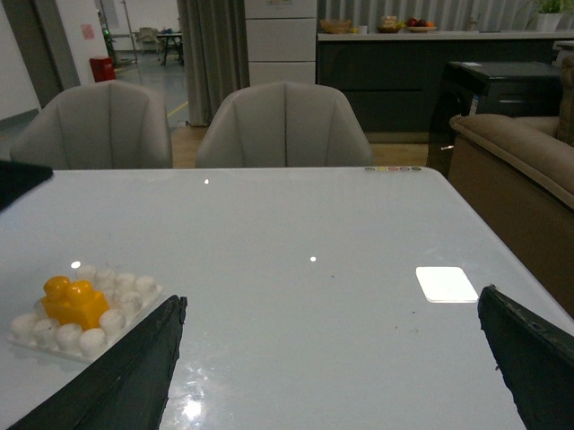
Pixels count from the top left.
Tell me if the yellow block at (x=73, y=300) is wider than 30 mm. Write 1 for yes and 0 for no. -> 1
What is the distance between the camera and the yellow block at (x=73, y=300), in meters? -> Somewhere near 0.403 m.
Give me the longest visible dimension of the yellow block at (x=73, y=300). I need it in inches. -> Roughly 2.9 in at its longest.
